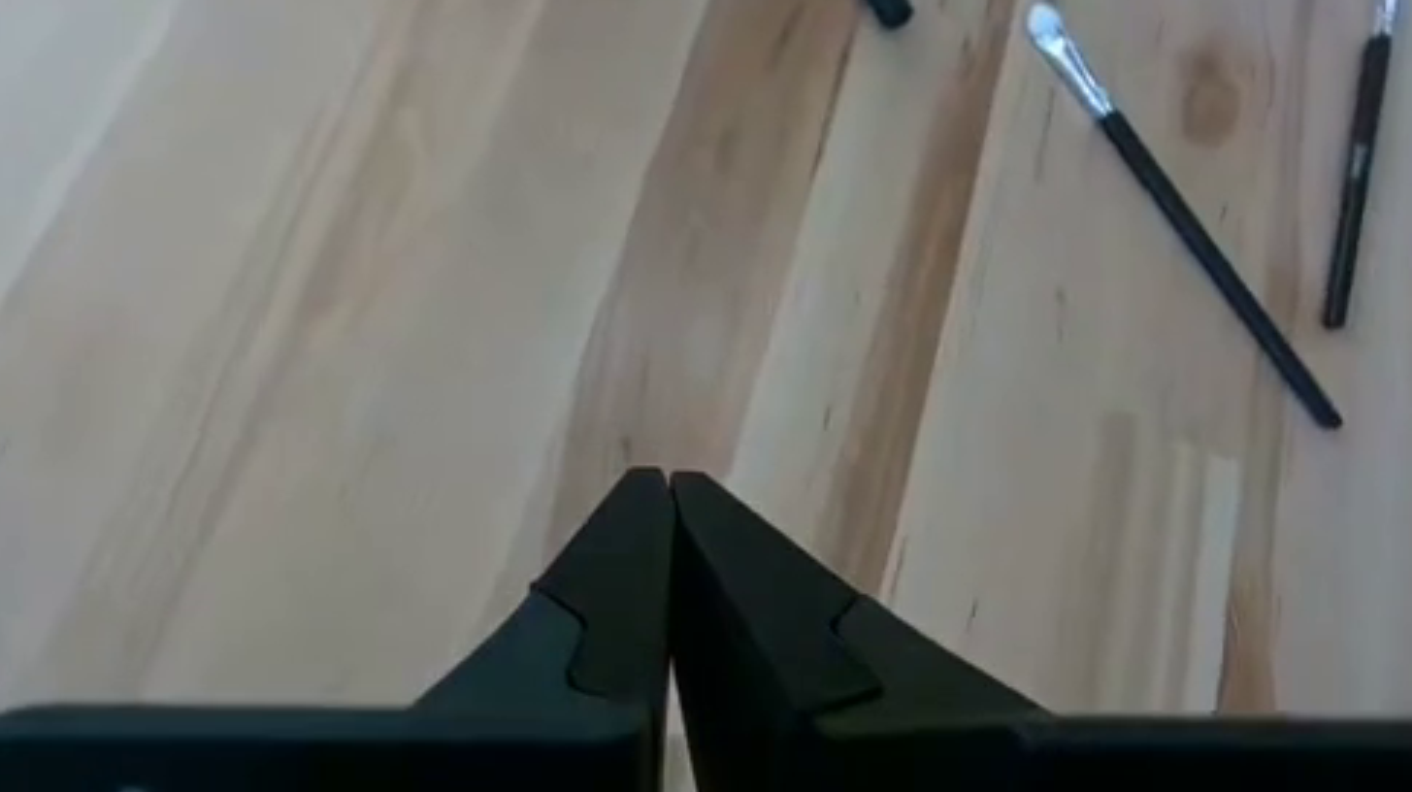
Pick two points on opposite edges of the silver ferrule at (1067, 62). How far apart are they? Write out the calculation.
Real span ≈ 3.9 cm
Edge pixels: (1034, 9), (1102, 118)
Span in pixels = sqrt((1102 - 1034)^2 + (118 - 9)^2) = 128 px
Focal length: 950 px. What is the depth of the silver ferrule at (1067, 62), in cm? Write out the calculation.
Distance = focal length * real span / span in pixels = 950 * 3.9 / 128 = 28.9 cm
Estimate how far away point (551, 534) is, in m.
0.223
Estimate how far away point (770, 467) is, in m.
0.234
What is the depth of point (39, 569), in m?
0.208
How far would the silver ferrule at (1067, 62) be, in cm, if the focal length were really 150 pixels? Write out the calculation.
Distance = focal length * real span / span in pixels = 150 * 3.9 / 128 = 4.6 cm
